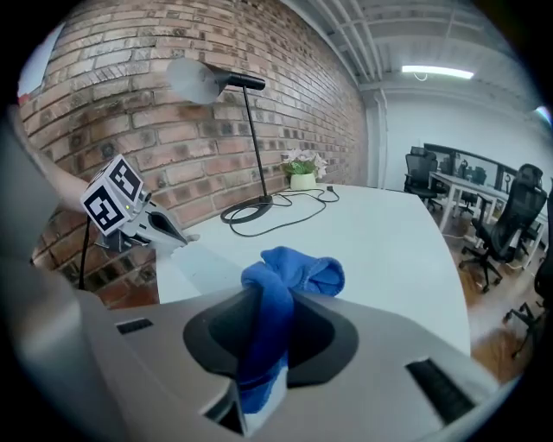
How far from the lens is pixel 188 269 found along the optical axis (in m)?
0.199

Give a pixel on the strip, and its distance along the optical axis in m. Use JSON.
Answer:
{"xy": [203, 263], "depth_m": 0.212}

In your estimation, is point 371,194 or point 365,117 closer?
point 371,194

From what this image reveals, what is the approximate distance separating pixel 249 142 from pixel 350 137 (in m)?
1.643

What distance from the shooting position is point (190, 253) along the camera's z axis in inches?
9.62

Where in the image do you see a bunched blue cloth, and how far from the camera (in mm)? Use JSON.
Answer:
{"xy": [289, 272], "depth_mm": 108}

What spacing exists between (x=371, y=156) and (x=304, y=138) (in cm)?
318.8

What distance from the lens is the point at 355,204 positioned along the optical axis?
378 mm

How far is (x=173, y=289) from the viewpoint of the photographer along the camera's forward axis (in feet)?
0.516

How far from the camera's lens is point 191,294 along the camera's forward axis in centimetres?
15.1

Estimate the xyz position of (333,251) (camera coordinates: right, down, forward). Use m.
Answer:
(0.099, 0.053, 0.204)

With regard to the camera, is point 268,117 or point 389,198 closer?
point 389,198

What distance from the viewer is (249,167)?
1.600ft

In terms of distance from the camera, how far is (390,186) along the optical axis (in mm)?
2517

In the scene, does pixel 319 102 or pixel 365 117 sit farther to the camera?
pixel 365 117

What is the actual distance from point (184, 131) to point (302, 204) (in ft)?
1.439

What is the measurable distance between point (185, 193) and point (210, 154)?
0.492 feet

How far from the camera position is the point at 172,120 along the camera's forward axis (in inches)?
10.05

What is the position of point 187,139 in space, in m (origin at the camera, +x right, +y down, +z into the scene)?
(-0.257, -0.240, 0.306)
